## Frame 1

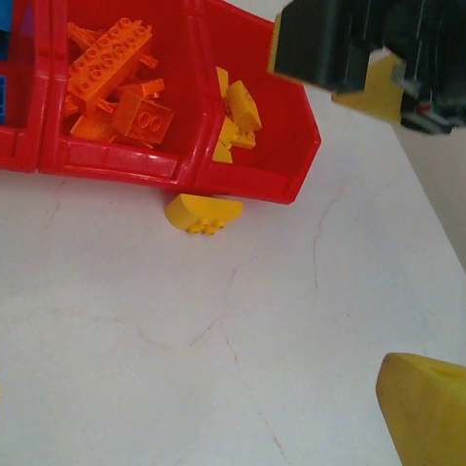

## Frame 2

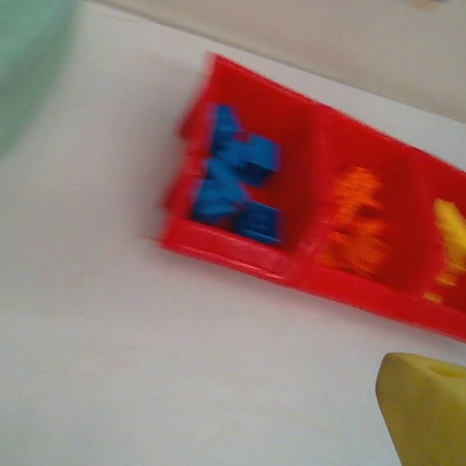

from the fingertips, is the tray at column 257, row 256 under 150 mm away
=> no
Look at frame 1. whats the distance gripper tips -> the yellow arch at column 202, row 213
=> Straight-line range from the fingertips to the yellow arch at column 202, row 213: 229 mm.
